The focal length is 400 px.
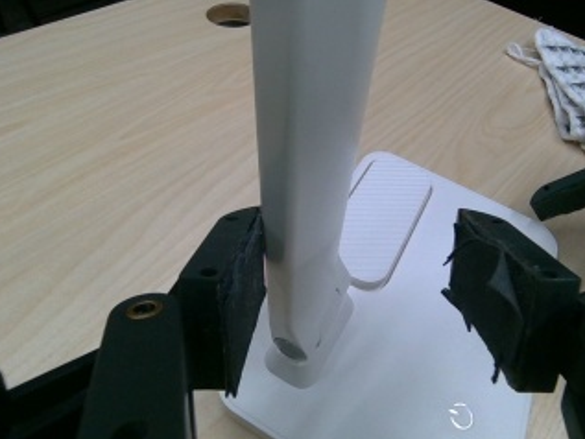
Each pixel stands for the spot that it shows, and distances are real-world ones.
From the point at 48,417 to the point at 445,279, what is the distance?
17.7 centimetres

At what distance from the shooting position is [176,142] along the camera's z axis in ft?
0.89

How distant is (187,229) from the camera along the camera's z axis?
0.746 ft

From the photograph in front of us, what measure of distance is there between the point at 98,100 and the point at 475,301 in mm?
292

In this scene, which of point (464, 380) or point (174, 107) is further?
point (174, 107)

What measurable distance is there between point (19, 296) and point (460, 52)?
1.247 ft

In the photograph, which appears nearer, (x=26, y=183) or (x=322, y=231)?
(x=322, y=231)

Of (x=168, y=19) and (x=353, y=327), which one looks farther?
(x=168, y=19)

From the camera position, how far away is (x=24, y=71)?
31.5 centimetres

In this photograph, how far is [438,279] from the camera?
0.649 feet

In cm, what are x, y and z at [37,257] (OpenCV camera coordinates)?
(-12.9, 1.9, 21.5)

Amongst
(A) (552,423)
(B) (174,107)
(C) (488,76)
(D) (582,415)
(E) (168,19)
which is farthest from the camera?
(E) (168,19)

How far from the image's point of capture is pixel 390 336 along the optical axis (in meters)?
0.18

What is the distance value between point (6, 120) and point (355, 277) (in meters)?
0.25

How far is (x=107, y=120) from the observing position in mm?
283

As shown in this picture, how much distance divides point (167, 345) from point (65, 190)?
0.706 ft

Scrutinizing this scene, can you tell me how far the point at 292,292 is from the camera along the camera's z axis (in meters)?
0.12

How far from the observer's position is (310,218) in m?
0.09

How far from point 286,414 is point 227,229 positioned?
110 millimetres

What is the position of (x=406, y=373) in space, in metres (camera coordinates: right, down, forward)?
(0.051, 0.069, 0.175)

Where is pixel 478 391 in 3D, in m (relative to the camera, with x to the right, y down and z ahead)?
(0.084, 0.078, 0.173)

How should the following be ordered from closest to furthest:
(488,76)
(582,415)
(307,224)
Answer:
(582,415), (307,224), (488,76)

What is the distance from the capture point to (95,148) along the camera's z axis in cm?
26.5
